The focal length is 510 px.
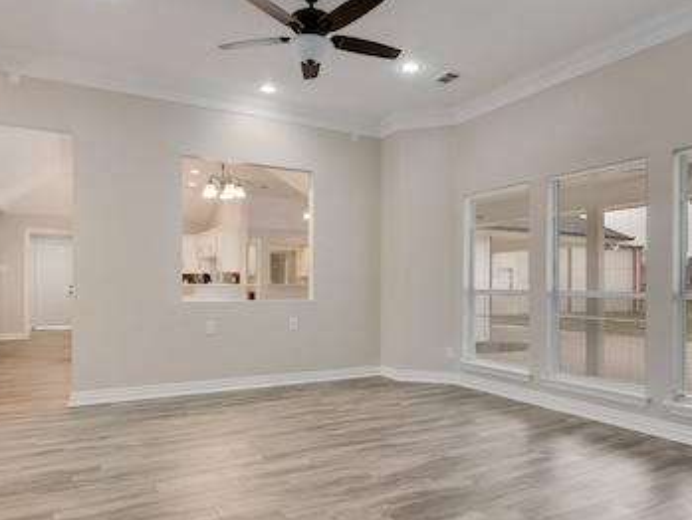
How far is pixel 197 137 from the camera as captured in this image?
17.5 feet

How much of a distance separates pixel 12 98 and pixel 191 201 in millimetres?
7218

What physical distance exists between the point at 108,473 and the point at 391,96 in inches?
172

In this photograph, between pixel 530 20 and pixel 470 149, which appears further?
pixel 470 149

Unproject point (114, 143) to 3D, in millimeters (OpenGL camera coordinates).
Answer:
(-2252, 1115, -4968)

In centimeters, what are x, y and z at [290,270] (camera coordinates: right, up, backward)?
(-126, -27, -1152)

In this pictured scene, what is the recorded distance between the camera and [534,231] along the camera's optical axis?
4968 mm

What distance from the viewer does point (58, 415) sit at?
14.3ft

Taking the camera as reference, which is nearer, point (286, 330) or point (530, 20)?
point (530, 20)

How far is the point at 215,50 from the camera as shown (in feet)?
14.6

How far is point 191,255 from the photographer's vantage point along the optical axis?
13383 mm

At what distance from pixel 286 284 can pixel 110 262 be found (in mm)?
5980

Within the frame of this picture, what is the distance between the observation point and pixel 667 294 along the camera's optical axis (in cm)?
384

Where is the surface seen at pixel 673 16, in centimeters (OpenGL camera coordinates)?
(243, 179, -381)

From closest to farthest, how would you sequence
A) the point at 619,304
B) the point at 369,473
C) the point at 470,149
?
1. the point at 369,473
2. the point at 619,304
3. the point at 470,149

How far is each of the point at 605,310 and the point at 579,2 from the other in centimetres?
249

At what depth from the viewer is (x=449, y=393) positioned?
208 inches

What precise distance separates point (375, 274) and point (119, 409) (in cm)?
325

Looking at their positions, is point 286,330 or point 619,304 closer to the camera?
point 619,304

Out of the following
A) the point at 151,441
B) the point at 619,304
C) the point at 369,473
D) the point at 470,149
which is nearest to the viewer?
the point at 369,473

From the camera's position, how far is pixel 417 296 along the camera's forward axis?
5990mm

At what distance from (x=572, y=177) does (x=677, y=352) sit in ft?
5.85

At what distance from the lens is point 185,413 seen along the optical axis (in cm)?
443
